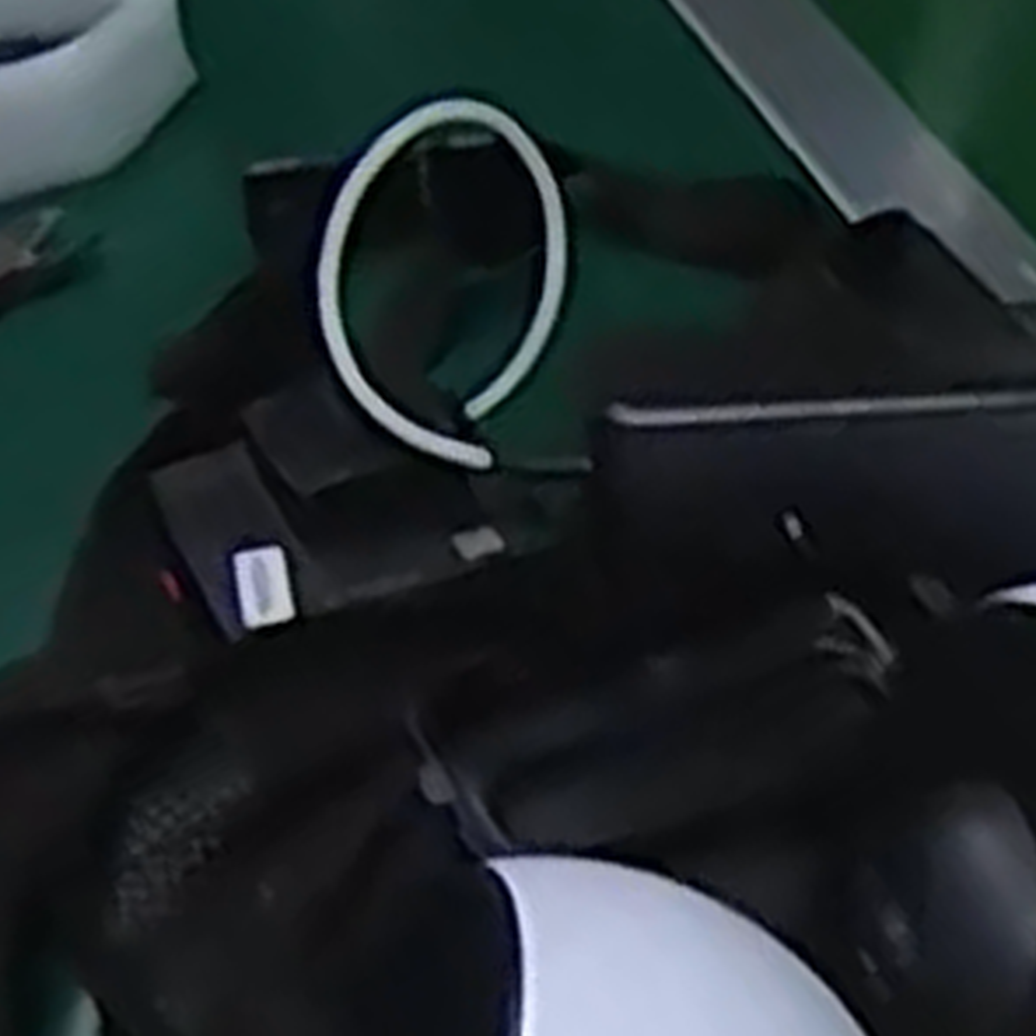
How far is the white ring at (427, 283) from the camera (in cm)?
51.6
